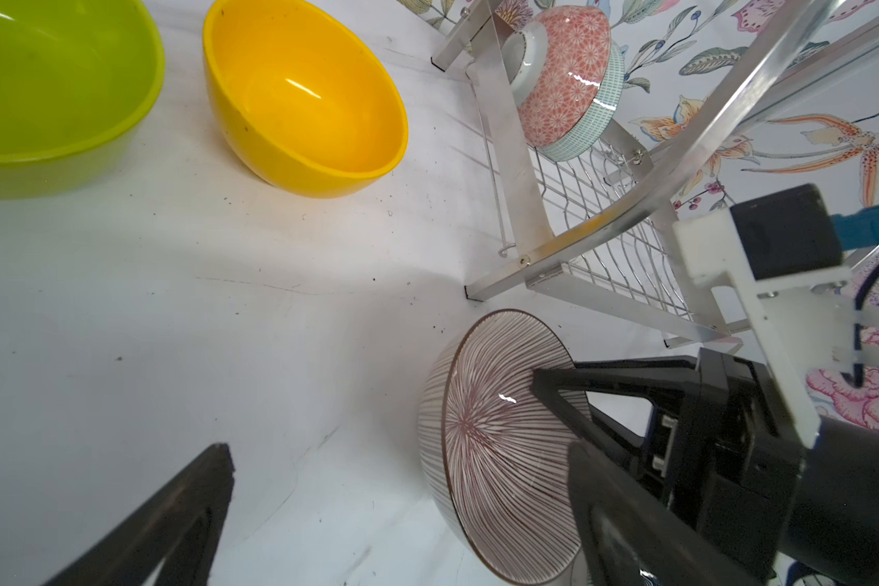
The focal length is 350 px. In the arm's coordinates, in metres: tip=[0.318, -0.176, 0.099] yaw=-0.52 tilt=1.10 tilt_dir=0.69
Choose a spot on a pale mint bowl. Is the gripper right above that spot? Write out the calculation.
Pale mint bowl: pixel (603, 110)
Going straight down, the gripper lands at: (285, 475)
Offset right in the image ≈ 0.211 m
Offset up in the image ≈ 0.268 m
Image right, in the arm's axes = (cos(yaw), sin(yaw)) = (cos(-0.52), sin(-0.52)) = (0.868, -0.497)
Image up, in the arm's axes = (-sin(yaw), cos(yaw)) = (0.497, 0.868)
Move = offset right × image right + offset up × image up = 0.211 × (0.868, -0.497) + 0.268 × (0.497, 0.868) = (0.316, 0.128) m
New position = tip + move = (0.318, -0.176) + (0.316, 0.128) = (0.634, -0.048) m
Distance to move = √(0.316² + 0.128²) = 0.341 m
Lined up (within 0.02 m)? 0.341 ≥ 0.02, so no
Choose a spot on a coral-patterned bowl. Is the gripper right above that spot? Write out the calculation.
Coral-patterned bowl: pixel (562, 77)
Going straight down, the gripper lands at: (285, 475)
Offset right in the image ≈ 0.155 m
Offset up in the image ≈ 0.270 m
Image right, in the arm's axes = (cos(yaw), sin(yaw)) = (cos(-0.52), sin(-0.52)) = (0.868, -0.497)
Image up, in the arm's axes = (-sin(yaw), cos(yaw)) = (0.497, 0.868)
Move = offset right × image right + offset up × image up = 0.155 × (0.868, -0.497) + 0.270 × (0.497, 0.868) = (0.269, 0.157) m
New position = tip + move = (0.318, -0.176) + (0.269, 0.157) = (0.587, -0.019) m
Distance to move = √(0.269² + 0.157²) = 0.311 m
Lined up (within 0.02 m)? 0.311 ≥ 0.02, so no
